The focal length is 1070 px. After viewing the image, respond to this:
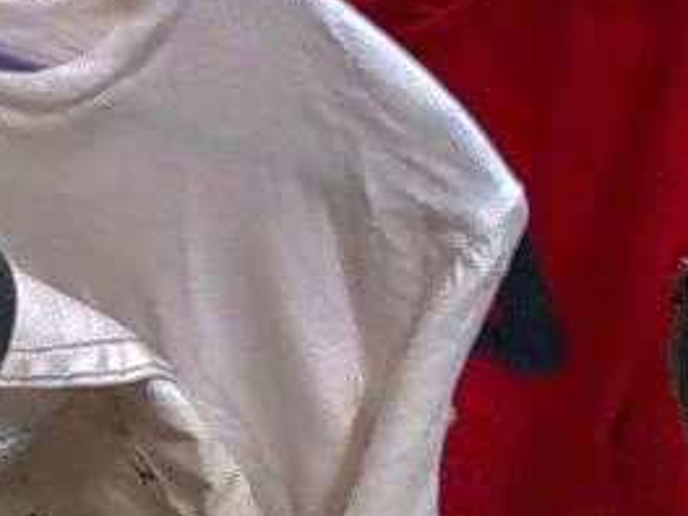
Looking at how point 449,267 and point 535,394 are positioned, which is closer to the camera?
point 449,267

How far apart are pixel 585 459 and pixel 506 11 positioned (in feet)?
0.583

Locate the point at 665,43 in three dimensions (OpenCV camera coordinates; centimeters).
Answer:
(9.5, -6.4, 31.9)

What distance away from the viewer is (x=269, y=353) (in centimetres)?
33.3

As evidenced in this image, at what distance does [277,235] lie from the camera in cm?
30.7

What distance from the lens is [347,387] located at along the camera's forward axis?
32.8cm

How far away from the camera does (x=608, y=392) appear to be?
1.282 ft

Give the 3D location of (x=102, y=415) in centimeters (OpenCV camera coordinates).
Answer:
(-6.0, 3.9, 26.3)

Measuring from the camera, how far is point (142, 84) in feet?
0.952

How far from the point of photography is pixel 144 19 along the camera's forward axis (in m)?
0.275

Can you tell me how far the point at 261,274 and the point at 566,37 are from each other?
120 mm

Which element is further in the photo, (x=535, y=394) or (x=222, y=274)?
(x=535, y=394)

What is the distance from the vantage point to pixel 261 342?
0.331m

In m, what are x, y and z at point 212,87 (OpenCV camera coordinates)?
(-0.035, -0.046, 0.283)

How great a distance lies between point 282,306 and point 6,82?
106mm

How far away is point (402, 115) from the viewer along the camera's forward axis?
26.4cm

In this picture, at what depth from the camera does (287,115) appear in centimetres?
27.9

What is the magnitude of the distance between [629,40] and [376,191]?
0.101 m

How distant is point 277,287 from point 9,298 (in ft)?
0.687

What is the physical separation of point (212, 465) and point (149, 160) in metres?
0.092
